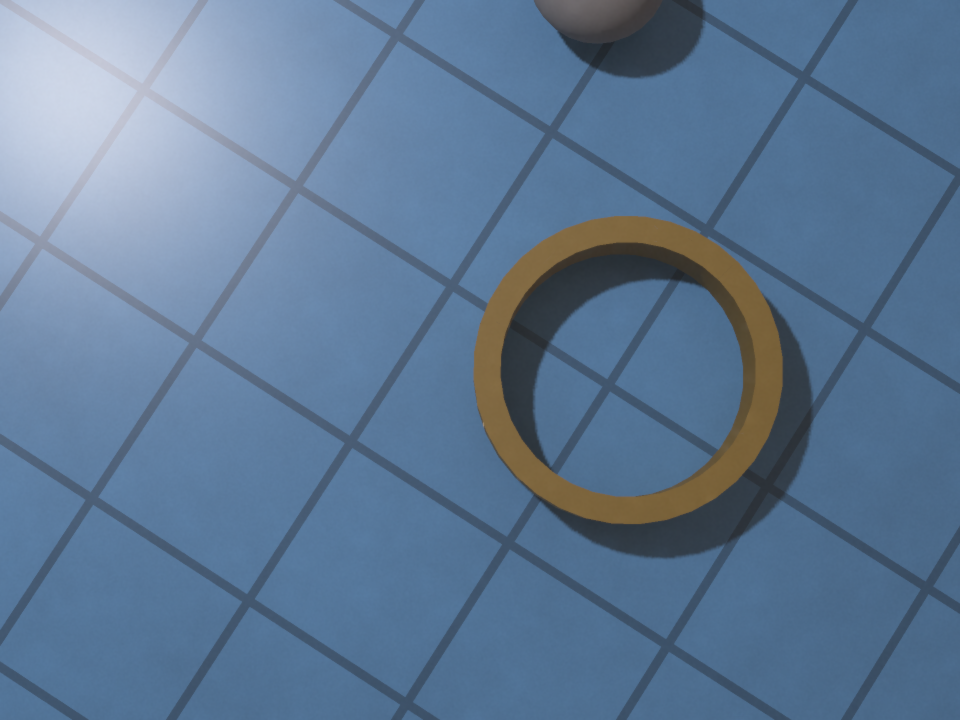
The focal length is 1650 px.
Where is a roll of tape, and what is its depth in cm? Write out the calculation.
Pixel: (723, 289)
Endpoints: (474, 370), (782, 370)
Size in the image = 782 - 474 = 308 px
Actual size: about 9.1 cm
Depth = focal length * actual size / size in the image = 1650 * 9.1 / 308 = 48.8 cm
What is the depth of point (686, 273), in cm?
51.6
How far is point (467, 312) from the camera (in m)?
0.516
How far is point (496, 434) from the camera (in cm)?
48.9
